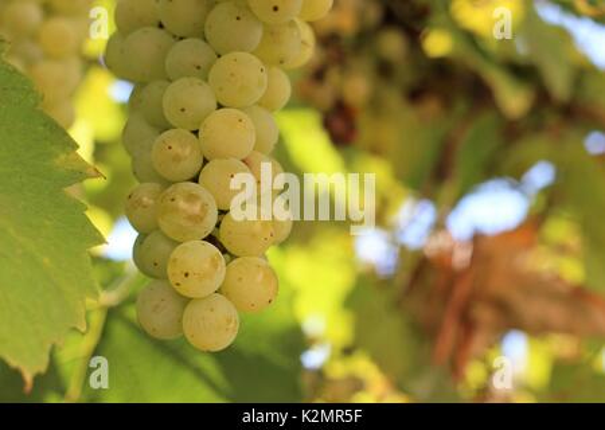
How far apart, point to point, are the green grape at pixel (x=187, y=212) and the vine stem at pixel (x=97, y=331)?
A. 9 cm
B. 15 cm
B. 15 cm
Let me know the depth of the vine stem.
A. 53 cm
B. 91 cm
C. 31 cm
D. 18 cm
A. 53 cm
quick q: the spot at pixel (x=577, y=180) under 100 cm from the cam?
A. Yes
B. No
A. Yes
